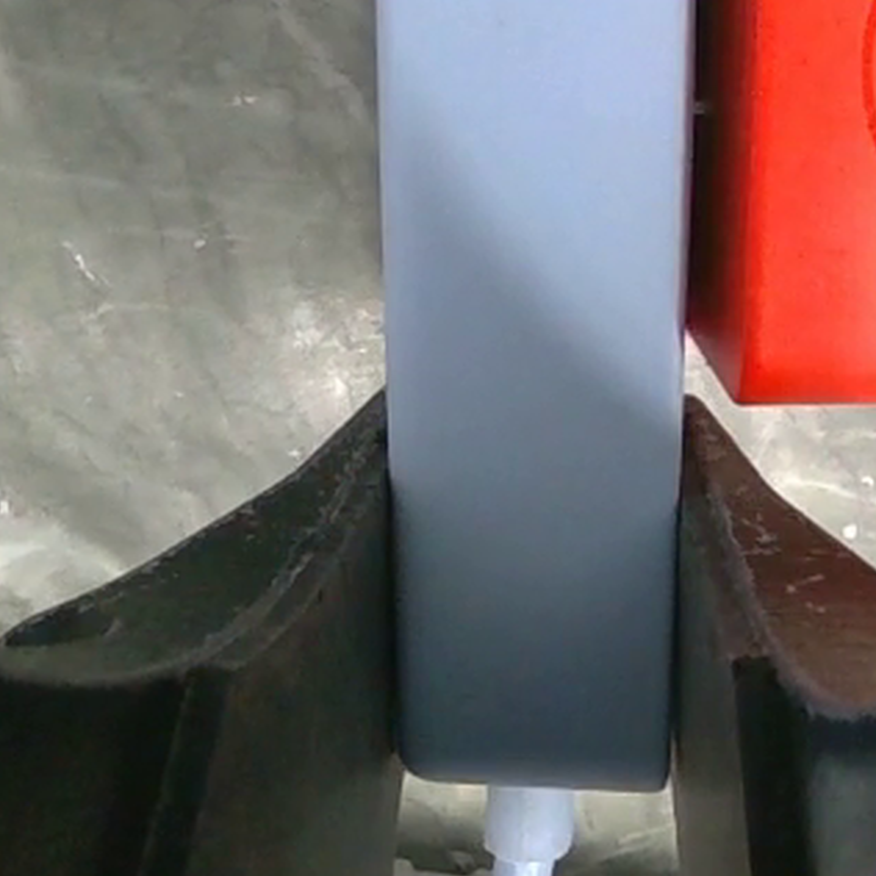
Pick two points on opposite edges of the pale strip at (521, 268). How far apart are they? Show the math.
Physical size ≈ 2.6 cm
Opposite edges: (383, 268), (683, 268)
Size in pixels = 683 - 383 = 300 px
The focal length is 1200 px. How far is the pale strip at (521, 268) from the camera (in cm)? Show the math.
Distance from the camera = focal length × physical size / size in pixels = 1200 × 2.6 / 300 = 10.4 cm
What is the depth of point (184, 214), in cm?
17.8
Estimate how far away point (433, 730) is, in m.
0.111
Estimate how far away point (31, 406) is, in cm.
18.3
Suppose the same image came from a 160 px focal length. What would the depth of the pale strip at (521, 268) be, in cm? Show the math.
Distance from the camera = focal length × physical size / size in pixels = 160 × 2.6 / 300 = 1.4 cm
